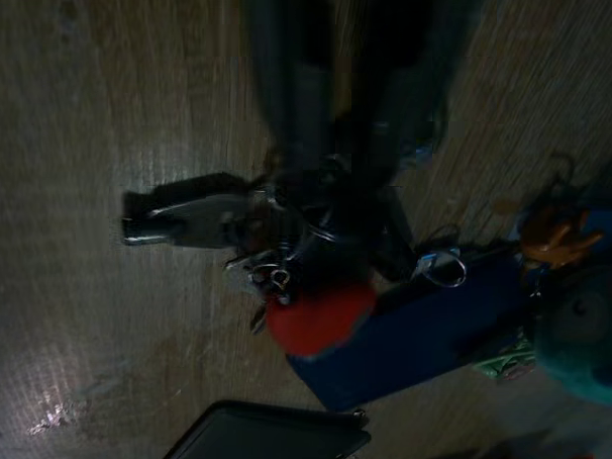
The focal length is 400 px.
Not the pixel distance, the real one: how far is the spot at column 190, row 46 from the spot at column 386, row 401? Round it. 21 centimetres
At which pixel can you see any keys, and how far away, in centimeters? column 282, row 255, 13 centimetres
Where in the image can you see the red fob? column 319, row 314
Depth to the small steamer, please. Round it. Not visible
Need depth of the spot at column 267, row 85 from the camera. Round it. 9 centimetres
